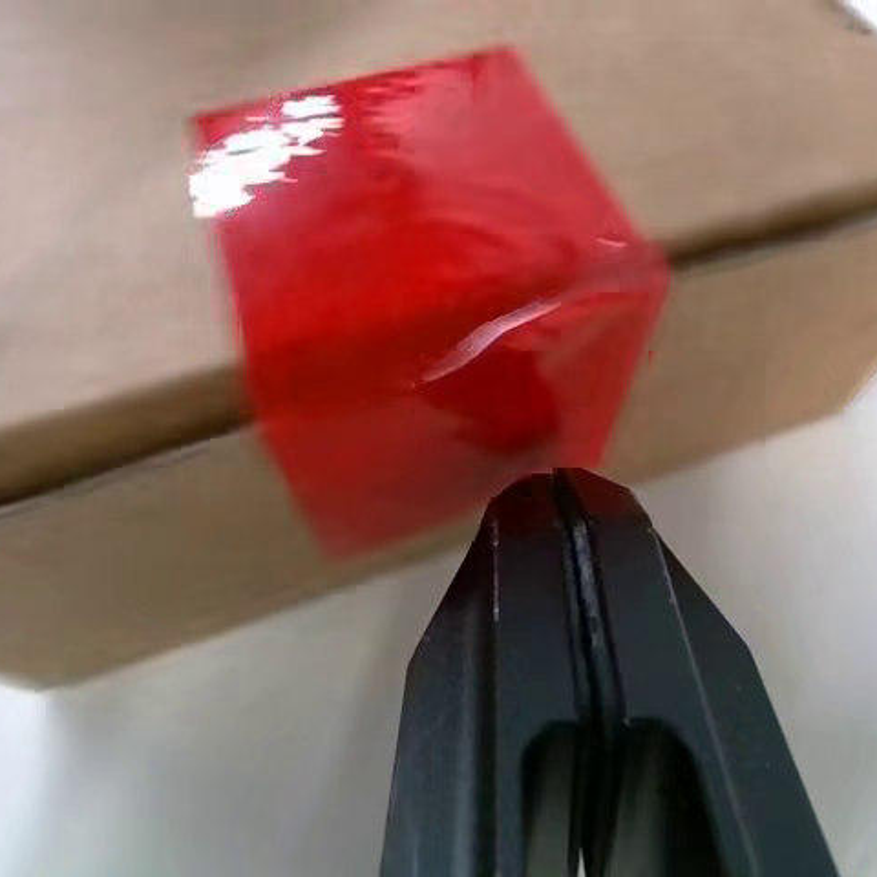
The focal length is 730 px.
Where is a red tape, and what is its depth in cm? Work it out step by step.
Position in the image: (448, 291)
Opposite edges: (245, 343), (633, 230)
Span in the image = sqrt((633 - 245)^2 + (343 - 230)^2) = 404 px
True span: about 4.1 cm
Distance from the camera = focal length * true span / span in the image = 730 * 4.1 / 404 = 7.4 cm
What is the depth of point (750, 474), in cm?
12.6
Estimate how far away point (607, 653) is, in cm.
6.1
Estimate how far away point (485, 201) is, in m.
0.079
